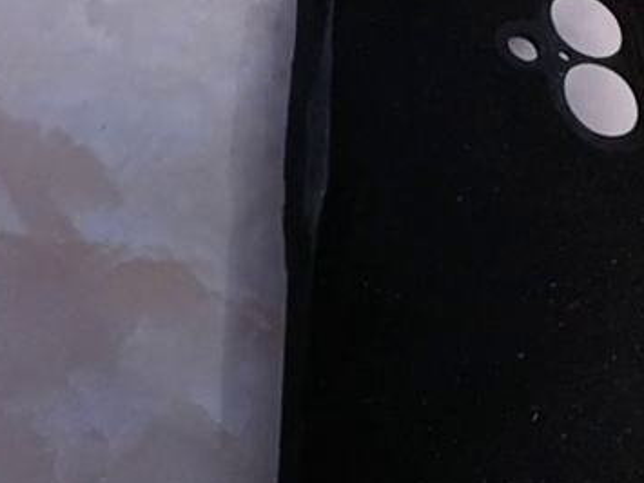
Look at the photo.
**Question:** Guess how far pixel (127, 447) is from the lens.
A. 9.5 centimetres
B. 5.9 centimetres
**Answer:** A

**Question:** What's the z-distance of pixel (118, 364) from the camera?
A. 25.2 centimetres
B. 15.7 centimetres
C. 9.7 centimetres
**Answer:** C

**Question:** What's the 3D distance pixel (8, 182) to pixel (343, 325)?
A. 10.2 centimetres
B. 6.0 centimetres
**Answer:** B

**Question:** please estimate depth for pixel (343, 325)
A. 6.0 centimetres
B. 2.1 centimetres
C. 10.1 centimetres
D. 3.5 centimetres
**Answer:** C

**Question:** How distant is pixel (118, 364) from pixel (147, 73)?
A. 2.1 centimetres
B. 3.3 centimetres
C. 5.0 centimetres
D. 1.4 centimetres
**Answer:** C

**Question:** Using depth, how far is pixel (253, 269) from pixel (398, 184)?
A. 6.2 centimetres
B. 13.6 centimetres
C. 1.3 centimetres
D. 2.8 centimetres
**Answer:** D

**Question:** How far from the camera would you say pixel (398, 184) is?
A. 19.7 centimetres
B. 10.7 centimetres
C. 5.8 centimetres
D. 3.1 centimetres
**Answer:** B

